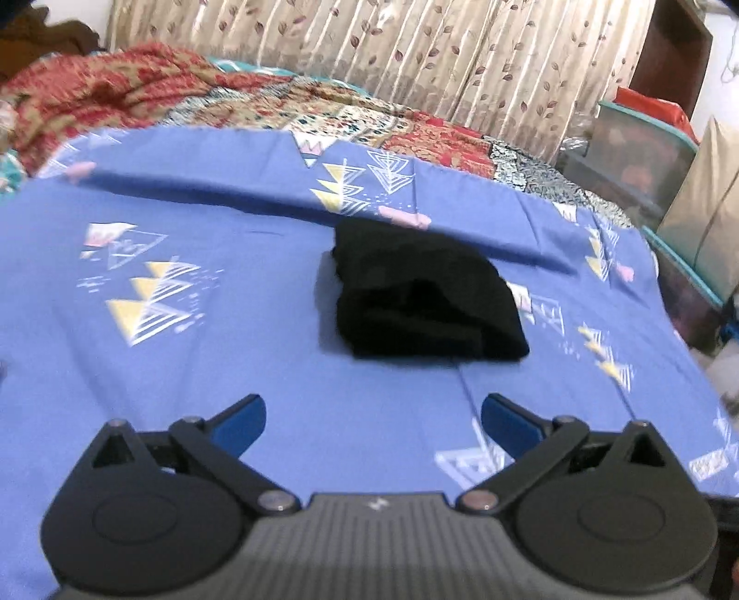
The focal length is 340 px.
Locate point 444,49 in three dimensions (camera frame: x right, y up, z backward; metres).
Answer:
(0.248, 1.020, -0.991)

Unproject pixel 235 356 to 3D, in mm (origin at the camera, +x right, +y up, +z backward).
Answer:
(-124, -31, -284)

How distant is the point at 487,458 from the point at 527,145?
4.828 ft

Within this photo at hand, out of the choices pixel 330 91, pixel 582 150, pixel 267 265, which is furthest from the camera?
pixel 582 150

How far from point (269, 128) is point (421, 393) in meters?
0.579

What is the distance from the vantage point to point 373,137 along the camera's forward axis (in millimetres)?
624

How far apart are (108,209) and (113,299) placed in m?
0.244

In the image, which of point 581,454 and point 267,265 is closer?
point 581,454

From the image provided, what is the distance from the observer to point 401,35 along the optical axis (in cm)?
94.2

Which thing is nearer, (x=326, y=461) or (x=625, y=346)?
(x=326, y=461)

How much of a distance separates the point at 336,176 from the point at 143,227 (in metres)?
0.316

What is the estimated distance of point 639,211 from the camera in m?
0.861

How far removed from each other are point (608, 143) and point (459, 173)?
3.238 feet

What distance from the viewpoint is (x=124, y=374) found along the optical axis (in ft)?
0.738

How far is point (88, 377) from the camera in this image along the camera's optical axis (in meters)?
0.207

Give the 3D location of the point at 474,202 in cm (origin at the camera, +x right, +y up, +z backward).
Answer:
(17.6, 21.8, -59.6)

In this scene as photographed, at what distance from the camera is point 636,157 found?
90.4 centimetres

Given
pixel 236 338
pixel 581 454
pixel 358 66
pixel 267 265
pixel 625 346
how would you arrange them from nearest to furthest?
pixel 581 454 < pixel 236 338 < pixel 267 265 < pixel 625 346 < pixel 358 66

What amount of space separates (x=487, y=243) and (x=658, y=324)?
19.26 inches

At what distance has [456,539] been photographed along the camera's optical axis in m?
0.049

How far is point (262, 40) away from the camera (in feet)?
2.876

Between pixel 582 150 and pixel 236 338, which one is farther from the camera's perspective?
pixel 582 150

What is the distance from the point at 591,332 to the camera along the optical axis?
487mm
